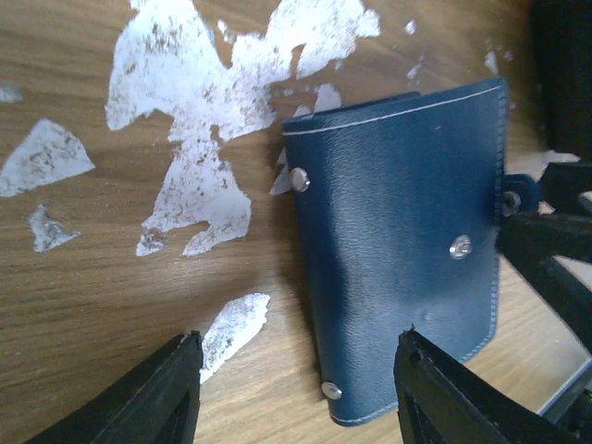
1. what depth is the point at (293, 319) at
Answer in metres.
approximately 0.120 m
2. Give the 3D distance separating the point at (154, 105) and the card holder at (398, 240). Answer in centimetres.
approximately 7.5 cm
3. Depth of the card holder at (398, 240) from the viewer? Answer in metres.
approximately 0.109 m
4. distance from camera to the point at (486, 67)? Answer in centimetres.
approximately 17.4 cm
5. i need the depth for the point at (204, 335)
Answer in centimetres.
approximately 10.0 cm
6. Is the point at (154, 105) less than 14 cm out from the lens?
yes
